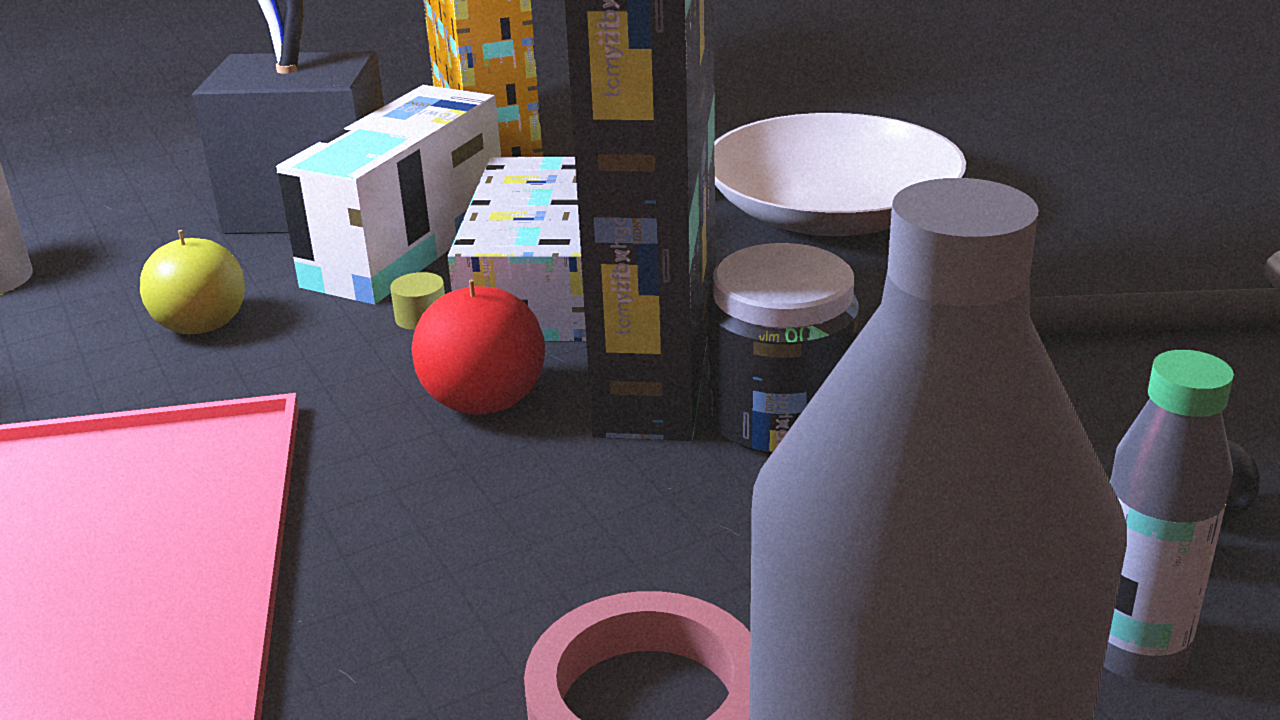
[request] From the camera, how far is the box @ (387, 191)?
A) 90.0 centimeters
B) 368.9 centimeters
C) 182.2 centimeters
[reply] A)
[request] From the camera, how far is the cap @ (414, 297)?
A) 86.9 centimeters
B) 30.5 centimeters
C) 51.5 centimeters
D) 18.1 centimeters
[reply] A)
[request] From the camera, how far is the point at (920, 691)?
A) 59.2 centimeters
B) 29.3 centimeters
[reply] B)
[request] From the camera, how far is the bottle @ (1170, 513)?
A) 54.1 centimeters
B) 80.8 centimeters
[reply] A)
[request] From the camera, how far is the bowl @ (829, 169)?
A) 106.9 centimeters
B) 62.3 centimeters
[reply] A)
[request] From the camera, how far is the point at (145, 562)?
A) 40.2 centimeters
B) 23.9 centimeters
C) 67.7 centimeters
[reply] C)
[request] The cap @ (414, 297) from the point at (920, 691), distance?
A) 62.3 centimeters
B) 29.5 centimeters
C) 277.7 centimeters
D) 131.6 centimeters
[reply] A)
